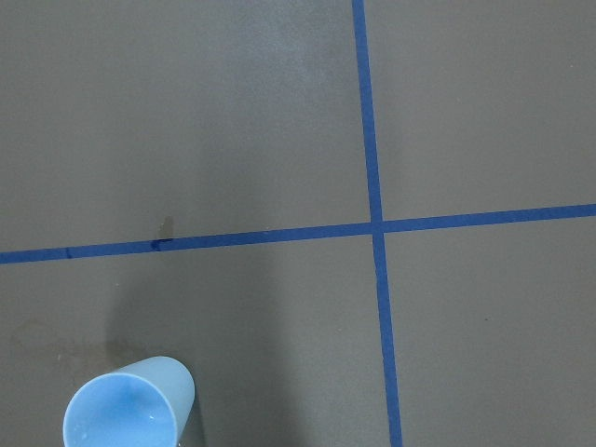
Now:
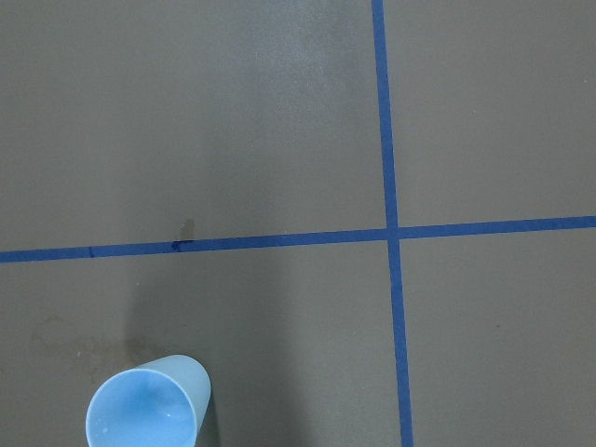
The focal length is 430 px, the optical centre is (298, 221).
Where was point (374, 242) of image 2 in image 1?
[359, 236]
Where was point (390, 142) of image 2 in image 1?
[373, 133]
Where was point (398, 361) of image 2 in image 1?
[385, 357]
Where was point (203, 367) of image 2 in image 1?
[186, 368]
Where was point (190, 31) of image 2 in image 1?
[164, 22]
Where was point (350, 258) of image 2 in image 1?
[334, 253]
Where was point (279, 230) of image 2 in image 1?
[261, 226]
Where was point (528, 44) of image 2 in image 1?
[513, 28]
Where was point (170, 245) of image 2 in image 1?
[149, 244]
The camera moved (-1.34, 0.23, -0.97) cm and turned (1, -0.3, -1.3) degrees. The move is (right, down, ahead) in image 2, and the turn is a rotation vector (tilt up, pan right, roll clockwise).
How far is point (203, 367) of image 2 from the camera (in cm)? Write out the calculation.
Same point in image 1: (186, 368)
Lens distortion: small
Without the rotation = (186, 368) rotated by (-1, 0.3, 1.3) degrees = (184, 374)
Parallax in x = 184 - 203 = -19 px
Pixels from centre = 184 - 298 = -114 px
Depth = (focal length * move right - pixels from centre * move ahead) / parallax = (430 * (-1.34) - (-114) * (-0.97)) / (-19) = (-576.2 - 110.58) / (-19) = -686.78 / (-19) = 36.1 cm
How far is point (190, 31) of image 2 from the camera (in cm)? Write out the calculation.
Same point in image 1: (164, 22)
Lens distortion: small
Without the rotation = (164, 22) rotated by (-1, 0.3, 1.3) degrees = (172, 28)
Parallax in x = 172 - 190 = -18 px
Pixels from centre = 172 - 298 = -126 px
Depth = (focal length * move right - pixels from centre * move ahead) / parallax = (430 * (-1.34) - (-126) * (-0.97)) / (-18) = (-576.2 - 122.22) / (-18) = -698.42 / (-18) = 38.8 cm
